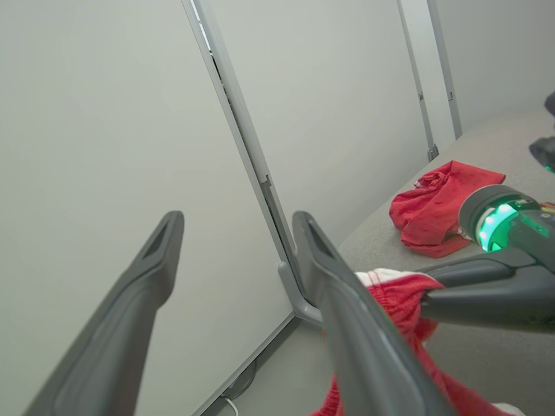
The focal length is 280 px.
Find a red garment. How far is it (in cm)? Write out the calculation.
Location: (424, 208)
Edges: (415, 250), (463, 163)
Apparent span = √((463 - 415)² + (250 - 163)²) = 99 px
Physical span ≈ 16.2 cm
Distance from the camera = focal length × physical span / apparent span = 280 × 16.2 / 99 = 45.8 cm
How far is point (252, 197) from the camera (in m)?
0.795
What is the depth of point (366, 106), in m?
1.096
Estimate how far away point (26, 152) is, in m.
0.495
